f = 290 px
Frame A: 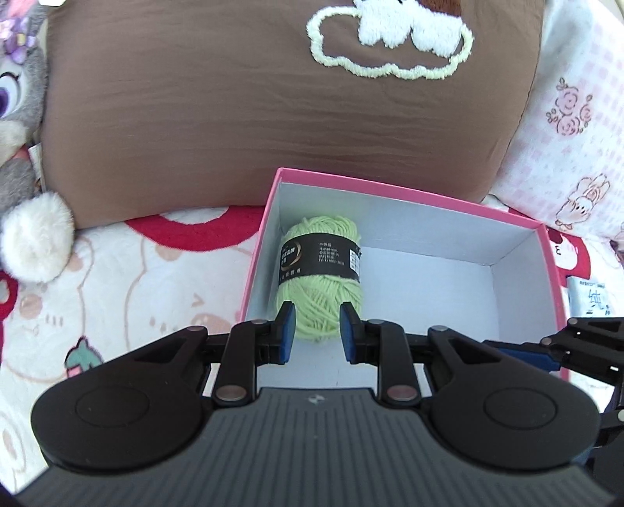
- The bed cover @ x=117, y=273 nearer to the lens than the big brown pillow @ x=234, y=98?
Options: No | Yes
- No
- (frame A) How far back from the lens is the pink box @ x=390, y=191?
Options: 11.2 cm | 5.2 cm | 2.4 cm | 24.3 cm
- 24.3 cm
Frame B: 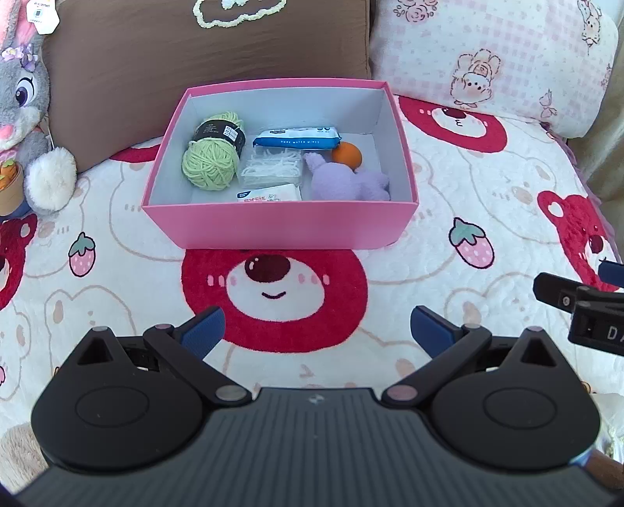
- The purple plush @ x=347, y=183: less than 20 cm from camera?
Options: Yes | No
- No
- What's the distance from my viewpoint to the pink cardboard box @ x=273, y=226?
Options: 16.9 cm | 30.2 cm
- 30.2 cm
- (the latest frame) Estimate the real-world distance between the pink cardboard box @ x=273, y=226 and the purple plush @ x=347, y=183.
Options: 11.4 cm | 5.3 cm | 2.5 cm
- 11.4 cm
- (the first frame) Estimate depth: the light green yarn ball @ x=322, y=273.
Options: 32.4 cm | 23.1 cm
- 23.1 cm
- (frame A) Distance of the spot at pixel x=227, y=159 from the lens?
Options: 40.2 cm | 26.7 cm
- 26.7 cm
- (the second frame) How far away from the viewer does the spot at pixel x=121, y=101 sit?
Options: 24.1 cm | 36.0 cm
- 36.0 cm
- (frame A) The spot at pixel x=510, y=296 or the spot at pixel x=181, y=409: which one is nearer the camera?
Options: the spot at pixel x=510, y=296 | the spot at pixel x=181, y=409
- the spot at pixel x=181, y=409
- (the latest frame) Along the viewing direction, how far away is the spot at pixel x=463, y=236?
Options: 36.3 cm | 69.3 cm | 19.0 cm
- 36.3 cm
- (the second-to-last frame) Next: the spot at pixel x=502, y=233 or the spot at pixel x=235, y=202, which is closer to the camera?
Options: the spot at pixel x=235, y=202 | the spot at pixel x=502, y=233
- the spot at pixel x=502, y=233
